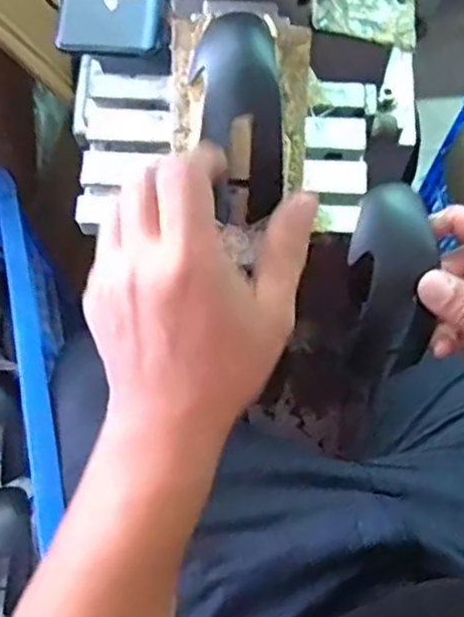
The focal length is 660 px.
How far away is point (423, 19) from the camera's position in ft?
4.45

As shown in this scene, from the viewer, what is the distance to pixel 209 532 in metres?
0.51

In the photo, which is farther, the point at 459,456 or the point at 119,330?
the point at 459,456

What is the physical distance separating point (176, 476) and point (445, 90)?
1.30m

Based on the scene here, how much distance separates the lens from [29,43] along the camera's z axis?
59.9 cm

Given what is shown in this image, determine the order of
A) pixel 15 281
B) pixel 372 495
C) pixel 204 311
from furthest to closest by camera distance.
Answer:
pixel 15 281 → pixel 372 495 → pixel 204 311

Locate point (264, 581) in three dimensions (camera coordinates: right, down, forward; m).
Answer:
(0.025, 0.206, 0.490)

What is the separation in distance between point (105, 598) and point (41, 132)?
706 millimetres

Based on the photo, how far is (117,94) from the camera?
0.50 m

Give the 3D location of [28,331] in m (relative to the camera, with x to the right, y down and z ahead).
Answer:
(-0.174, 0.021, 0.580)

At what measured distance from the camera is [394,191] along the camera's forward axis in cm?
40.4

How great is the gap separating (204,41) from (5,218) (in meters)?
0.30

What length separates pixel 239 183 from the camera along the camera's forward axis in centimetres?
39.7

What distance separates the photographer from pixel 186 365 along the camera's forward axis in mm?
321

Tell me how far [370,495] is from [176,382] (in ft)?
0.90

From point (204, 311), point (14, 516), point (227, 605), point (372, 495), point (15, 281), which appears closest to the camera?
point (204, 311)

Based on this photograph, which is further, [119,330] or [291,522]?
[291,522]

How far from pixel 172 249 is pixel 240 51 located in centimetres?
14.6

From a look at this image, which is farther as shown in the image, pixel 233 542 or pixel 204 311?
pixel 233 542

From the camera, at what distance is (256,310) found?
0.33 m

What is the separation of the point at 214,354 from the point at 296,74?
209 mm

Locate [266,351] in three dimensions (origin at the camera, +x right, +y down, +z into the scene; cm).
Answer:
(1.8, 2.2, 33.9)

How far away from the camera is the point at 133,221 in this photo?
0.33m
